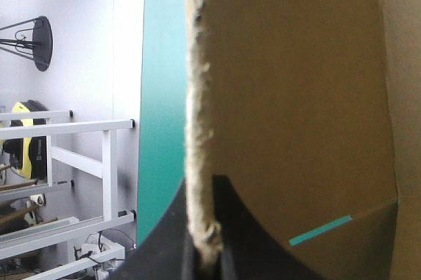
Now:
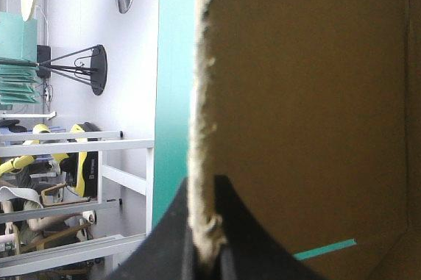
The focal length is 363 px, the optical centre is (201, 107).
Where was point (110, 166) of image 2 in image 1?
[60, 148]
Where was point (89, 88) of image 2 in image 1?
[32, 63]
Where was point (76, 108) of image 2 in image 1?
[18, 84]
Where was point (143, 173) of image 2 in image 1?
[97, 155]
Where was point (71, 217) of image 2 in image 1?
[18, 200]
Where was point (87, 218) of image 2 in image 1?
[35, 201]
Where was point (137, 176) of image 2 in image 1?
[91, 158]
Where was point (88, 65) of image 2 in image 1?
[30, 39]
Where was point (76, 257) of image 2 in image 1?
[28, 246]
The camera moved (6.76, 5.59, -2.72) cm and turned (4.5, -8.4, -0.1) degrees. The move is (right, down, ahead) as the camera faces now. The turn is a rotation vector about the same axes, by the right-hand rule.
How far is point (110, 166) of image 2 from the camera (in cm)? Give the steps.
Match in image 1: (60, 148)
Lens distortion: small
Corrected for the turn = (60, 148) rotated by (-4.5, 8.4, 0.1) degrees = (117, 175)
Shift in y = 175 - 166 = 9 px, too small to triangulate
Depth by eye: about 282.3 cm
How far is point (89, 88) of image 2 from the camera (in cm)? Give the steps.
Match in image 1: (32, 63)
Lens distortion: small
Corrected for the turn = (32, 63) rotated by (-4.5, 8.4, 0.1) degrees = (94, 93)
Shift in x = 94 - 89 = 5 px, too small to triangulate
Depth by eye: about 358.4 cm
